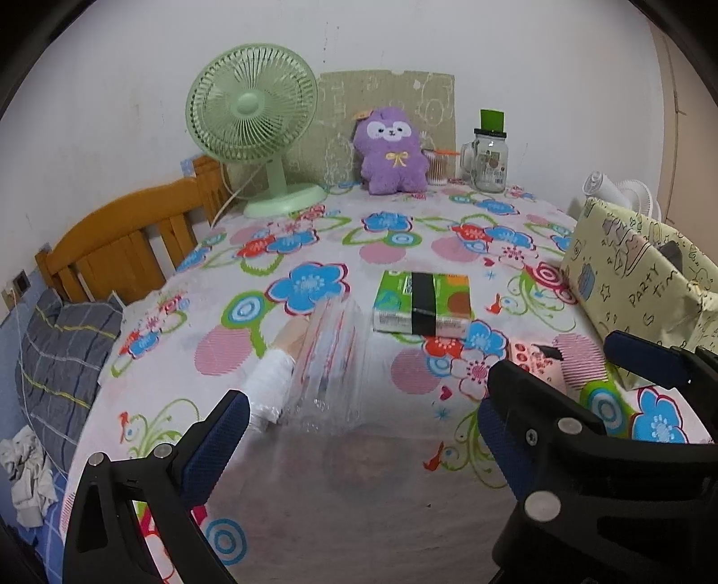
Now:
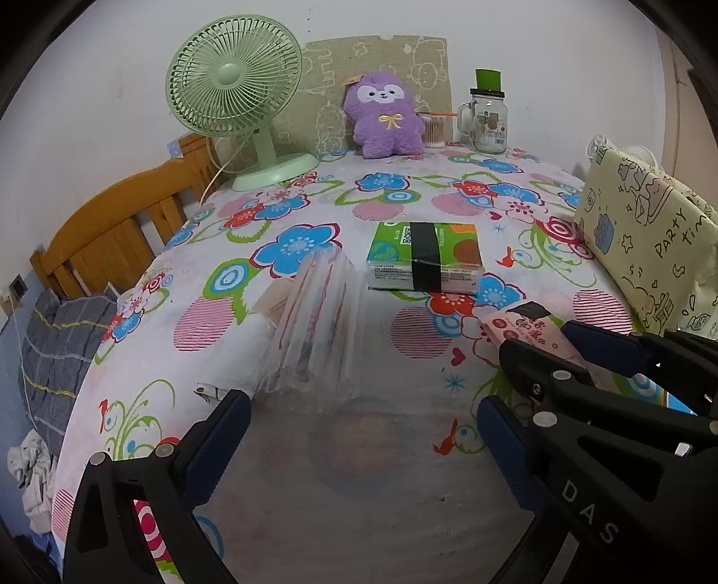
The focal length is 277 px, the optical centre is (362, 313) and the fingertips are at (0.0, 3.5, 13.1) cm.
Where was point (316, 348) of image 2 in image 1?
[331, 382]
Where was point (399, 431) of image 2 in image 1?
[396, 451]
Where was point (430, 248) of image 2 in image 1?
[428, 299]
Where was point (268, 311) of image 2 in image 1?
[287, 347]
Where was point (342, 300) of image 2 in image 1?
[352, 341]
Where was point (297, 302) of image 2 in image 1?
[314, 342]
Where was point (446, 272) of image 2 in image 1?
[440, 320]
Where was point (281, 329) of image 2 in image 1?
[301, 365]
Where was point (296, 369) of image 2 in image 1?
[315, 400]
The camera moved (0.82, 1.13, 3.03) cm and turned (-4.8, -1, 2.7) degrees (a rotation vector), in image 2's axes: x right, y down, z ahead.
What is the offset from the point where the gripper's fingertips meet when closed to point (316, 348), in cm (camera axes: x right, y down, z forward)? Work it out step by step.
Match in image 1: (331, 382)
Lens distortion: small
Without the rotation = (331, 382) rotated by (4.8, 1, -2.7) degrees = (339, 359)
Shift in x = 339 - 316 = 23 px
Pixels from centre = 339 - 362 = -23 px
Depth = (focal length · move right - pixels from centre · move ahead) / shift = (277 · 0.82 - (-23) · 3.03) / 23 = (227.14 - (-69.69)) / 23 = 296.83 / 23 = 12.9 cm
Right of the camera = (x - centre x) · depth / focal length = (316 - 362) · 12.9 / 277 = -2.1 cm
Down from the camera = (y - centre y) · depth / focal length = (348 - 313) · 12.9 / 277 = 1.6 cm
Offset = (right, down, depth) - fingertips = (-2.1, 1.6, 12.9) - (0.0, 3.5, 13.1) = (-2.1, -1.9, -0.2) cm
Is that point where the fingertips would close? maybe
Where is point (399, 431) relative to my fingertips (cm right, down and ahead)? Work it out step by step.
Match in image 1: (396, 451)
Lens distortion: small
Without the rotation = (396, 451) rotated by (4.8, 1, -2.7) degrees = (405, 422)
Shift in y = 422 - 431 = -9 px, too small to triangulate
Estimated depth ≈ 11.4 cm
Right of the camera ≈ 1.6 cm
Down from the camera ≈ 5.2 cm
Offset = (right, down, depth) - fingertips = (1.6, 5.2, 11.4) - (0.0, 3.5, 13.1) = (1.6, 1.7, -1.7) cm
Is that point where the fingertips would close? maybe
